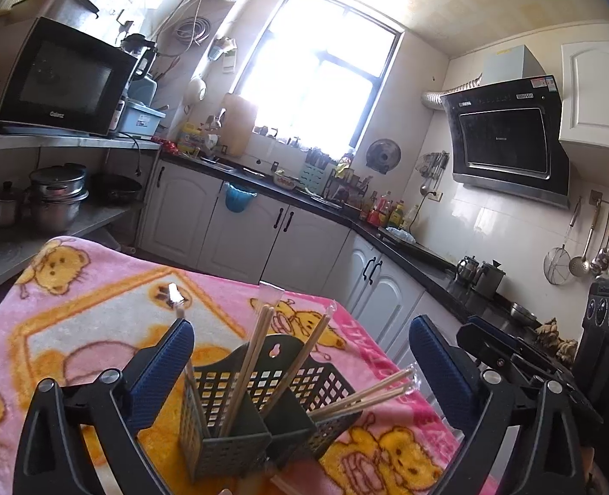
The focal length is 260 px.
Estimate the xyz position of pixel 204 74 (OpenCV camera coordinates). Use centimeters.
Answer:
(-74.3, -130.7, 157.5)

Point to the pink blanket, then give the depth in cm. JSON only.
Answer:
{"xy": [97, 303], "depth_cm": 34.0}

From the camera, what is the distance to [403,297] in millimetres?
975

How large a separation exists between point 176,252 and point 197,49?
1401mm

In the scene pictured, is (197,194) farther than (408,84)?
No

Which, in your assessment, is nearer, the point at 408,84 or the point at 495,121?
the point at 495,121

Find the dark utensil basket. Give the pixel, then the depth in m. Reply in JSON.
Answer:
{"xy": [255, 410], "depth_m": 0.206}

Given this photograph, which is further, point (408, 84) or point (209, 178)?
point (408, 84)

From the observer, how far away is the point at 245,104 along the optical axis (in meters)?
1.780

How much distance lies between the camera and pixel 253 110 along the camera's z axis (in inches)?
71.59

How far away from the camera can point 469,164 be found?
1.344m

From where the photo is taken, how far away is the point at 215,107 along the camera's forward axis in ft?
5.721

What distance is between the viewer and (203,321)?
1.465 feet

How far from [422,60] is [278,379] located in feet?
9.104

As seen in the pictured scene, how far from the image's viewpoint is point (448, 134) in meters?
1.771

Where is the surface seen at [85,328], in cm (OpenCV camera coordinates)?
(-32.7, 12.1, 28.0)

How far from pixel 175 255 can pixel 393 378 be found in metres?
1.587

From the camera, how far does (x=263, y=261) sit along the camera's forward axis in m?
1.619

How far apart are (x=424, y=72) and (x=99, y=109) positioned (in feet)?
8.379
